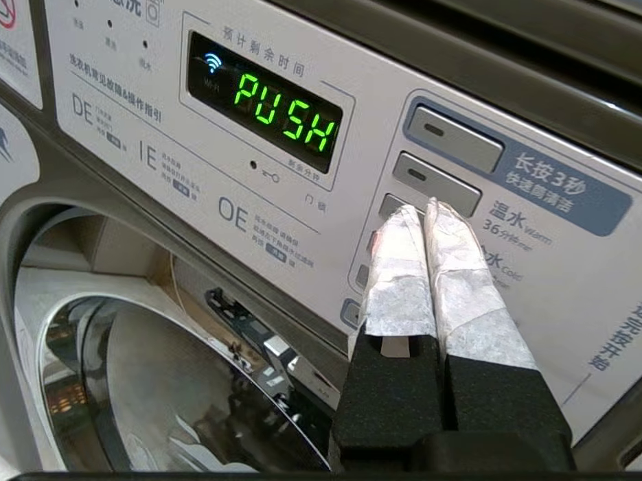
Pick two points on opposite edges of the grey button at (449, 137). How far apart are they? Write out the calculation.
Physical span ≈ 2.9 cm
Edges: (411, 119), (498, 160)
Span in the image = √((498 − 411)² + (160 − 119)²) = 96 px
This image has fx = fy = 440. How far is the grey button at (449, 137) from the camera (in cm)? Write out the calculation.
Distance = focal length × physical span ÷ span in the image = 440 × 2.9 ÷ 96 = 13.3 cm
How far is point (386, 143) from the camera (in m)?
0.145
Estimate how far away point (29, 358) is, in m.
0.429
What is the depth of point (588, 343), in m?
0.137
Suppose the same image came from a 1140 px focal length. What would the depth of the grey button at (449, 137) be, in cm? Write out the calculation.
Distance = focal length × physical span ÷ span in the image = 1140 × 2.9 ÷ 96 = 34.4 cm
